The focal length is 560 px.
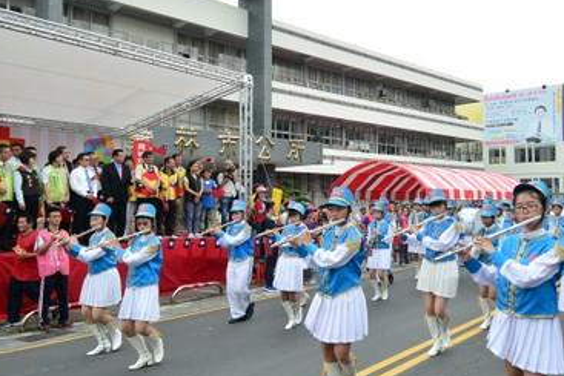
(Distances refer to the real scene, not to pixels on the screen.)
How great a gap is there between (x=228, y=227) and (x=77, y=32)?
5286 millimetres

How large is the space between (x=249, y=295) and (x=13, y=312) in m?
3.71

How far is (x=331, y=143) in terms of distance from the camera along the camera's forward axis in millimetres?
39054

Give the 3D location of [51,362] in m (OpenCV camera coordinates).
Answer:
(-2.82, 2.17, 7.26)

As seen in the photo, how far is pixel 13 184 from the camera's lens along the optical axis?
443 inches

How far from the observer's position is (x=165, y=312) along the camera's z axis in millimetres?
10415

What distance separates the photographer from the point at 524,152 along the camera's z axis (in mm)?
57291

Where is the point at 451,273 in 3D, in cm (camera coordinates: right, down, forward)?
(224, 114, 721)

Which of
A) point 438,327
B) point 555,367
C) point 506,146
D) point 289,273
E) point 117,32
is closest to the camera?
point 555,367

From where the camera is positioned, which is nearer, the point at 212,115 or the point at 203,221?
the point at 203,221

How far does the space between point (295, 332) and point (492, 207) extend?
5.59m

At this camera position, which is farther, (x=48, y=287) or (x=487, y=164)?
(x=487, y=164)

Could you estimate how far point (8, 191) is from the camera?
11.2m

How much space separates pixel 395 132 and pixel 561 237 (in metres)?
41.8

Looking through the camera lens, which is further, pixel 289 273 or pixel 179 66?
pixel 179 66

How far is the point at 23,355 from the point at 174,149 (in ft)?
37.2

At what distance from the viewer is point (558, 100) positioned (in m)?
55.6

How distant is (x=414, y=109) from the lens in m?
45.5

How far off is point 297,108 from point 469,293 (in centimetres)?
2454

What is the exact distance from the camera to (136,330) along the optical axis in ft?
22.6

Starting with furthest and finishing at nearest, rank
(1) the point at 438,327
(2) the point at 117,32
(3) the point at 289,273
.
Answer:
(2) the point at 117,32
(3) the point at 289,273
(1) the point at 438,327

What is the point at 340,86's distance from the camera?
40330mm

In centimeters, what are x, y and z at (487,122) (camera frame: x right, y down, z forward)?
(2271, -728, 5951)
